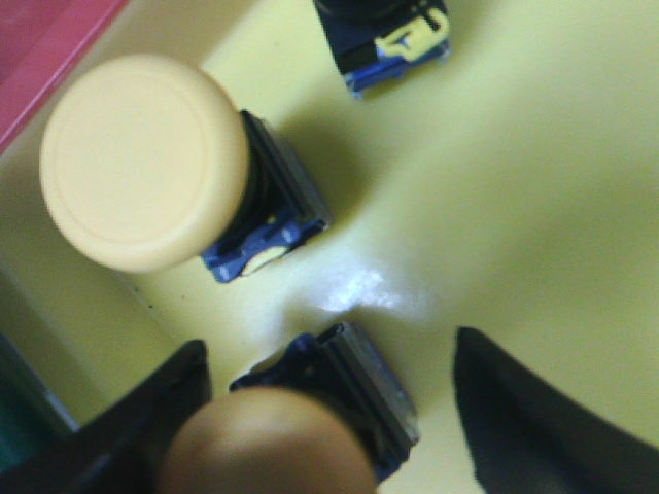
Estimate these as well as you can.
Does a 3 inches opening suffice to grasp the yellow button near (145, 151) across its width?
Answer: Yes.
